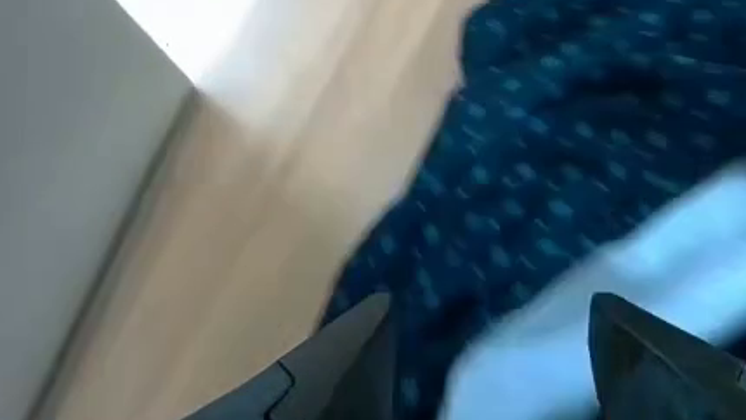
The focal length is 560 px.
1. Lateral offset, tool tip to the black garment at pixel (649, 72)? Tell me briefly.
It comes to 6.6cm right.
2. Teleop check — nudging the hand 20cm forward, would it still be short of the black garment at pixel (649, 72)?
No
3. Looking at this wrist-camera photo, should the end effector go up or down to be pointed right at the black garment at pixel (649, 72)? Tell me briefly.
Nudge it up.
